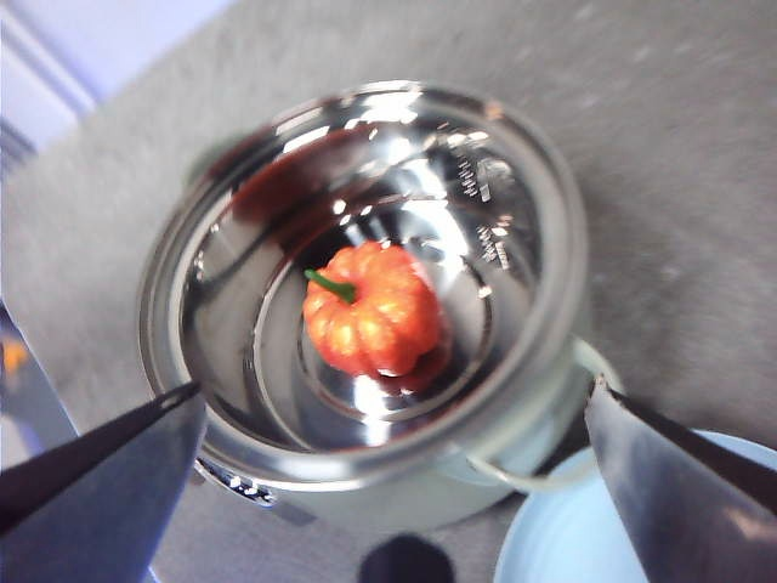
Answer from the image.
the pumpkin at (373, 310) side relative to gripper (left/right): left
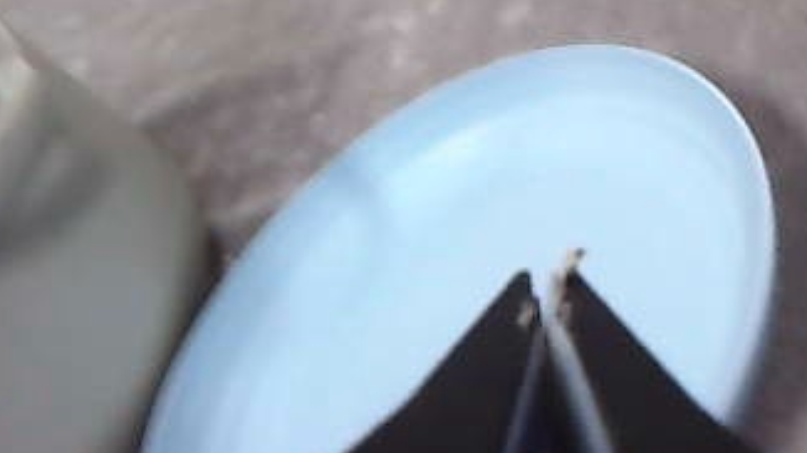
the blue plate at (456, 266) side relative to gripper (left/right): left
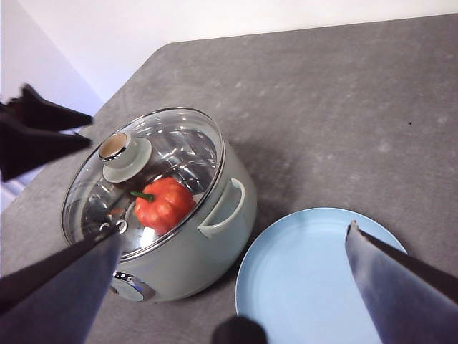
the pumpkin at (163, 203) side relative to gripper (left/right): left
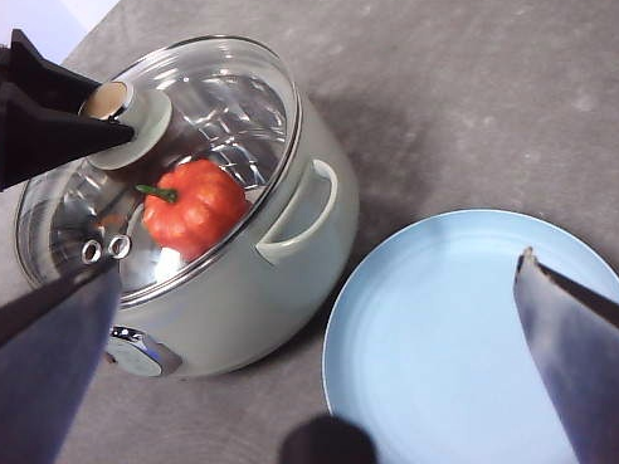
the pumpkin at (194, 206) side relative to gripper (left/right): left
